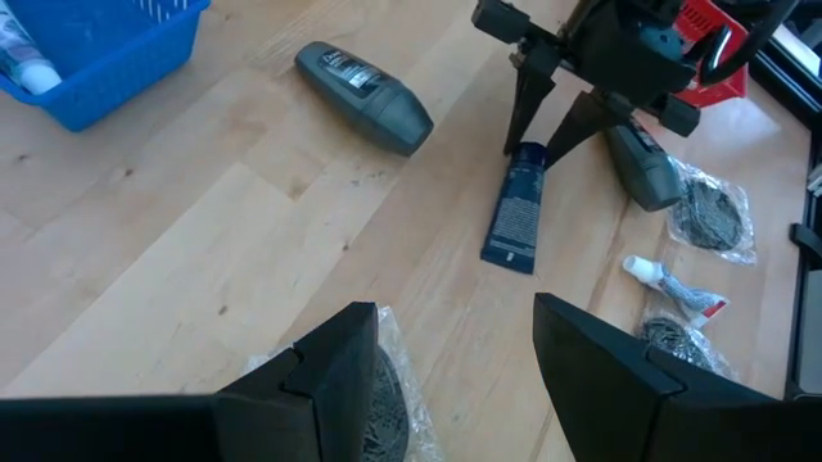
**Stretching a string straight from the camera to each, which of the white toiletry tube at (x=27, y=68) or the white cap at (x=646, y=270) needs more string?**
the white cap

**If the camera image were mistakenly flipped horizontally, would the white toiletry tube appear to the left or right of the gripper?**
right

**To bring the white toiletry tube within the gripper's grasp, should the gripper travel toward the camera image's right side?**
no

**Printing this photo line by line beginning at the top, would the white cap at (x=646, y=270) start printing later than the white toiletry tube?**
yes

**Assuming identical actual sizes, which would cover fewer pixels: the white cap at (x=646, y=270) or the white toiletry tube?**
the white cap

